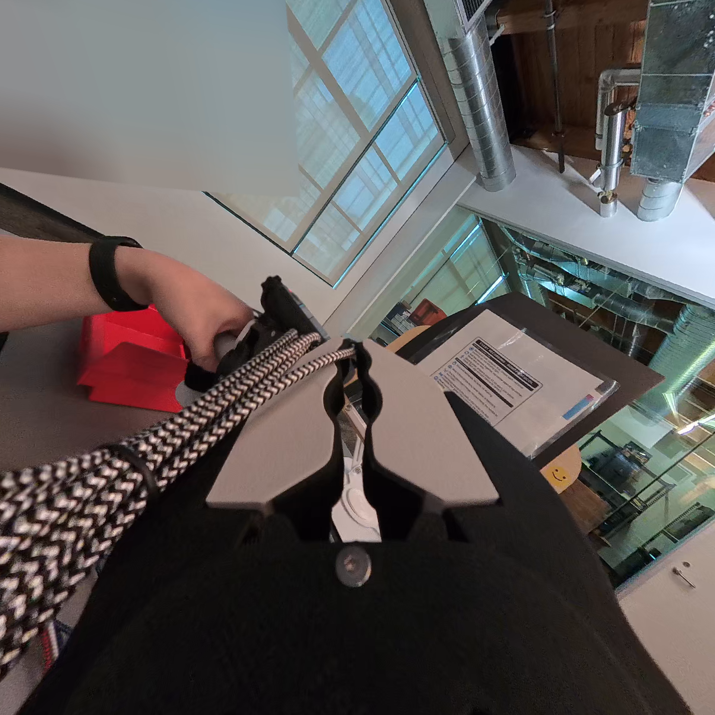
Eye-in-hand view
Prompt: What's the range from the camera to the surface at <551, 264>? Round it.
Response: Approximately 391 centimeters.

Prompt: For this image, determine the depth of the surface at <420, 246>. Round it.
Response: I'd say 343 centimeters.

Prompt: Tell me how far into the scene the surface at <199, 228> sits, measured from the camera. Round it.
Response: 258 centimeters, roughly.

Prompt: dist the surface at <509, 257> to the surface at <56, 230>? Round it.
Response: Best guess: 522 centimeters.

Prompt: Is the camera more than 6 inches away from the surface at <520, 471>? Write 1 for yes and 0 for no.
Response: 0

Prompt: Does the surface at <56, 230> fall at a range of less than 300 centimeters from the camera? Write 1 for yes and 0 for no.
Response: 1

